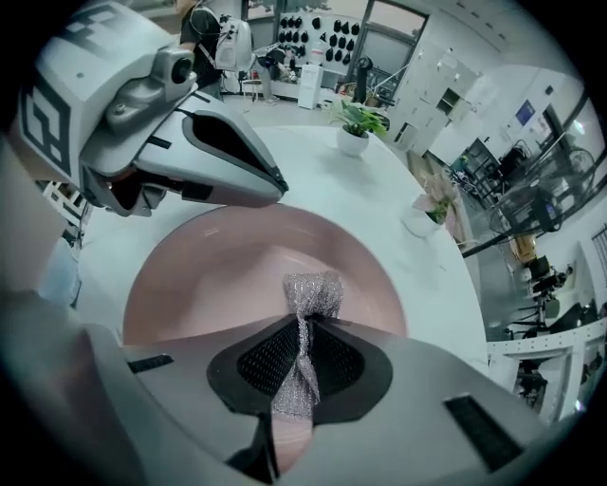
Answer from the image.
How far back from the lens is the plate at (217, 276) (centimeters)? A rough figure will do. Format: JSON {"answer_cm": 13}
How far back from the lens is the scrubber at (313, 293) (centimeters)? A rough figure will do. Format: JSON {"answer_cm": 11}
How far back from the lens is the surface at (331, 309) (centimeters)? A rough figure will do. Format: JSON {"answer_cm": 10}
